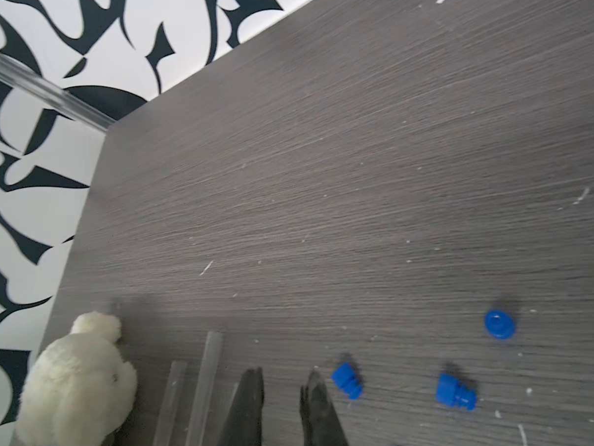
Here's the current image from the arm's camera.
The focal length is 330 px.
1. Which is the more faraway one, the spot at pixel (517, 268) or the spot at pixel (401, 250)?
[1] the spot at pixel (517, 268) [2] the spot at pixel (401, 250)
[2]
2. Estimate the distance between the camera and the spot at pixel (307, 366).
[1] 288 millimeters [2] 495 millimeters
[1]
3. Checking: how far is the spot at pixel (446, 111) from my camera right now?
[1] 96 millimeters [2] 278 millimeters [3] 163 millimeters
[2]
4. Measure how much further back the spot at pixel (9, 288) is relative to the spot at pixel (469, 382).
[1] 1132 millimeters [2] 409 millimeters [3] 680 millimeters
[2]
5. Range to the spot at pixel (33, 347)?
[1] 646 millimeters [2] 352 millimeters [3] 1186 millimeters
[1]
